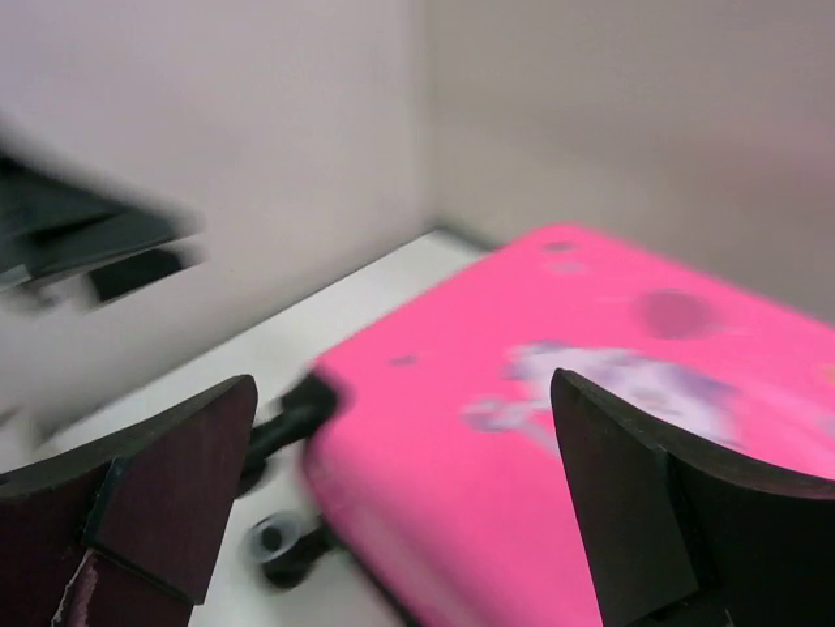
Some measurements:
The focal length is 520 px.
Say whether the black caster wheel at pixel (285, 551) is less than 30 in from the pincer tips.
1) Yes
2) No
1
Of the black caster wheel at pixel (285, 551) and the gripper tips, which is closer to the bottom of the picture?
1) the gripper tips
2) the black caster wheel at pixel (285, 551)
2
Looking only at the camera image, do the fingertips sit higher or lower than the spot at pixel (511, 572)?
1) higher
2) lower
1
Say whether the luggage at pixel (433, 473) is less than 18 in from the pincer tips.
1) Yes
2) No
1
